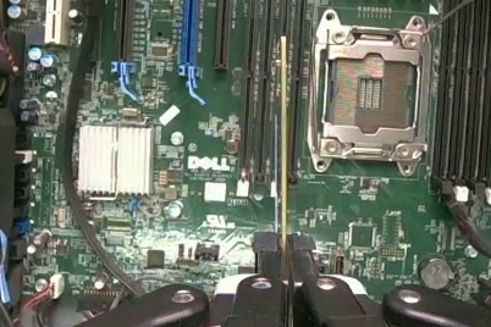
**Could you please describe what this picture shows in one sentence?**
A gripper with black jaws holds a thin item, seen edge-on, over a green computer motherboard with slots, a silver heatsink and a metal-framed processor socket.

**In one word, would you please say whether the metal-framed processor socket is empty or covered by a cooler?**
Empty

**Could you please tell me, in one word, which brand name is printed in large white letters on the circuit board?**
Dell

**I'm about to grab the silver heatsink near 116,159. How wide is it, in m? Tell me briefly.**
For the silver heatsink near 116,159, the width is 0.045 meters.

